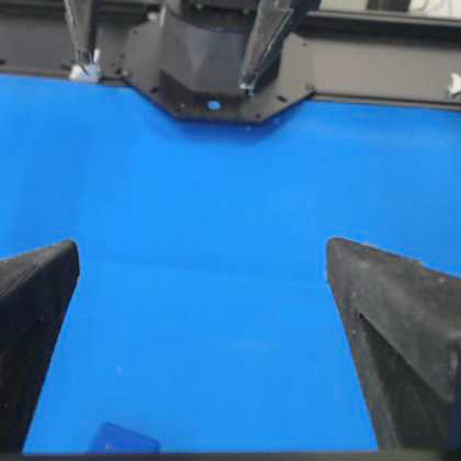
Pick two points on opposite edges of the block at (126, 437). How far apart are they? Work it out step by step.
Actual size ≈ 3.6 cm
Edge pixels: (93, 438), (150, 437)
Apparent size = √((150 - 93)² + (438 - 437)²) = 57 px
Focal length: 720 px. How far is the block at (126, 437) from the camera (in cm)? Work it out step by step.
Depth = focal length × actual size / apparent size = 720 × 3.6 / 57 = 45.5 cm
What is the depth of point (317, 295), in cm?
57.2
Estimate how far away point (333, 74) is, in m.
0.767
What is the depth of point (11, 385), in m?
0.126
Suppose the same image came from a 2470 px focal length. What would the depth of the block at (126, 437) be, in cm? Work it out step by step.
Depth = focal length × actual size / apparent size = 2470 × 3.6 / 57 = 156.0 cm
